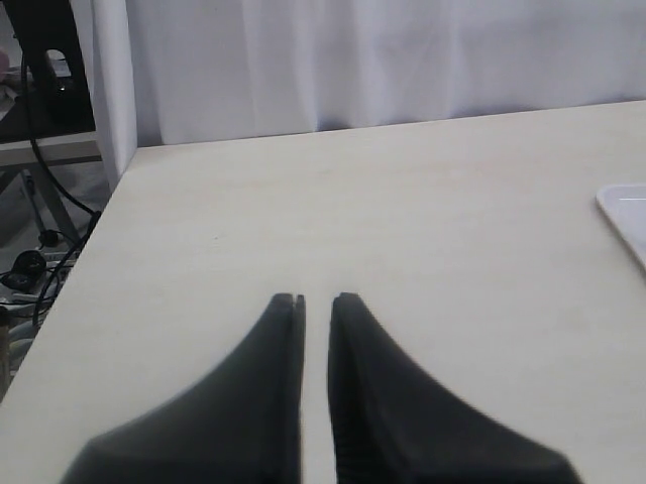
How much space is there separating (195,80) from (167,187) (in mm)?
142

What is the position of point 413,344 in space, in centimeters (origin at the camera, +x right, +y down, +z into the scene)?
(6.5, 8.8, 35.2)

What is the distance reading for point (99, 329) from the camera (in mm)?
385

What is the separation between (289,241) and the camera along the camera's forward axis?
464 mm

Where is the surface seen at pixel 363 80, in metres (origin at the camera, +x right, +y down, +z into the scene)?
(0.055, -0.180, 0.640)

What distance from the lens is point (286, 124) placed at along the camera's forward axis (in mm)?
656

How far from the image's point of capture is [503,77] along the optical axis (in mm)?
672

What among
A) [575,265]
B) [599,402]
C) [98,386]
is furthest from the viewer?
[575,265]

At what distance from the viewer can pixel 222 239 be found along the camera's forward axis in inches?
18.65

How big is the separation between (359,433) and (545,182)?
51.6 centimetres

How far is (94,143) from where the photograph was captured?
2.338ft

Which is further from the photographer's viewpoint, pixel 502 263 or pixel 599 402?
pixel 502 263

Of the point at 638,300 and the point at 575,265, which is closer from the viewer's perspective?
the point at 638,300

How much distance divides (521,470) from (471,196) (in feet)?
1.586

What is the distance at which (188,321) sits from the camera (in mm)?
385

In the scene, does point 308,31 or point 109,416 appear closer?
point 109,416

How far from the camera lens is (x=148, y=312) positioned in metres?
0.396

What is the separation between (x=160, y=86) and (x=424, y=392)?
0.610 m

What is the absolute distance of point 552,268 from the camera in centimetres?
41.1

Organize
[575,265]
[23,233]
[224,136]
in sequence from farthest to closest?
[23,233] → [224,136] → [575,265]

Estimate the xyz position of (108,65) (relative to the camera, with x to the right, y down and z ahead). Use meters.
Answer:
(-0.236, -0.172, 0.558)

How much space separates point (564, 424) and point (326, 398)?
14.2 cm

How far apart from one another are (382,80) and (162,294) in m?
0.399
